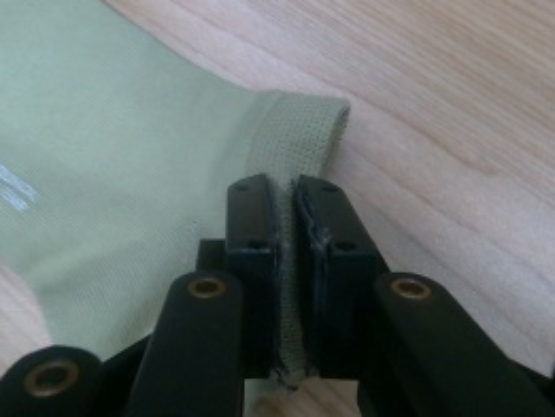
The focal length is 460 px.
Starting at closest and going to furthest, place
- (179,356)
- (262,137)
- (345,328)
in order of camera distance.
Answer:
1. (179,356)
2. (345,328)
3. (262,137)

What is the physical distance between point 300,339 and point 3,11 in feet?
0.396

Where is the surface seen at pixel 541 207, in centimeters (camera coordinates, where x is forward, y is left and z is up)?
(12.8, -6.9, 0.0)

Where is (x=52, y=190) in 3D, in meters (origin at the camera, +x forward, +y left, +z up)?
(0.107, 0.055, 0.004)

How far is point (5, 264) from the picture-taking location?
4.32 inches

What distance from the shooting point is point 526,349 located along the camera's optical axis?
0.394 ft

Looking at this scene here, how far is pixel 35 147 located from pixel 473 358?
0.106m

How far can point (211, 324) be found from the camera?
0.063 metres

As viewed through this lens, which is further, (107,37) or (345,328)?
(107,37)

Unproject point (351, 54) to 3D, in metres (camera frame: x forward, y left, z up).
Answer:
(0.135, -0.021, 0.045)

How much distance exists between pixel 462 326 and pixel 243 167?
0.056 m

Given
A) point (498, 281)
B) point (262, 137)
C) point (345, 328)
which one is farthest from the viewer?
point (498, 281)

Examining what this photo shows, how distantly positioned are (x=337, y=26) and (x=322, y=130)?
0.053 metres

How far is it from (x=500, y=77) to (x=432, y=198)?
4.1 centimetres

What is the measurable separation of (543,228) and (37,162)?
131 mm

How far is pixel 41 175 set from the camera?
10.9cm

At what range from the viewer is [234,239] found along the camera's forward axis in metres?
0.076

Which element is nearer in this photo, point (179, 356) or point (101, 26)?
point (179, 356)

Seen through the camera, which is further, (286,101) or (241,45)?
(241,45)

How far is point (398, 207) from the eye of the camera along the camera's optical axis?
0.127 m

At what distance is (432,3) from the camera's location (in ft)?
0.456

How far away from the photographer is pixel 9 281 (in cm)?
11.5

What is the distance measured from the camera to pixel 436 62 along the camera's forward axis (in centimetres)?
13.5
